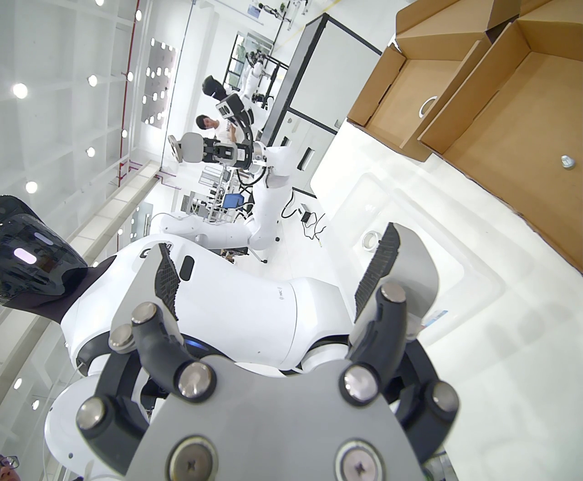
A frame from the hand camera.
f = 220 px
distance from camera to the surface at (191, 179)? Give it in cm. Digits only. 601.1
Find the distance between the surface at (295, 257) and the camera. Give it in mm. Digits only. 2910
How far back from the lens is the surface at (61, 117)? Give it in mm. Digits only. 3723
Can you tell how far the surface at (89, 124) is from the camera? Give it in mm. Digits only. 4399
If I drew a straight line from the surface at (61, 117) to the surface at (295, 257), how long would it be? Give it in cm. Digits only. 485.3
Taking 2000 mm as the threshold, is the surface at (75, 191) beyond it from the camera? Yes
